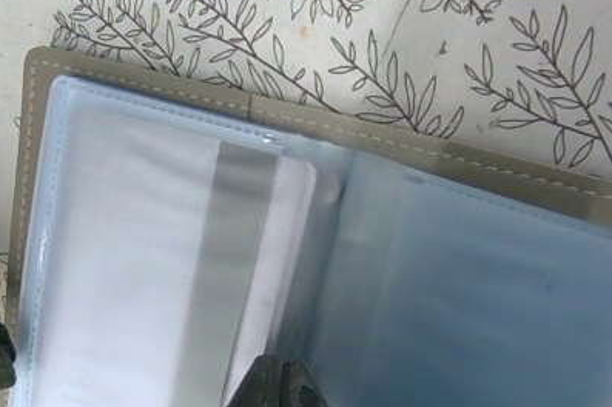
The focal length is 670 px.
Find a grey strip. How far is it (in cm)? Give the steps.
Location: (244, 165)
Endpoints: (190, 300), (242, 310)
Span in pixels = sqrt((242 - 190)^2 + (310 - 300)^2) = 53 px
Actual span ≈ 1.2 cm
Depth = focal length * actual span / span in pixels = 670 * 1.2 / 53 = 15.2 cm
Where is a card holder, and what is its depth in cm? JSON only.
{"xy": [236, 239], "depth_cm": 14.5}
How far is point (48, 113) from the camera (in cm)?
15.2
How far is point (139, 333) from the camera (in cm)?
15.6
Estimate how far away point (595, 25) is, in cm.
12.3
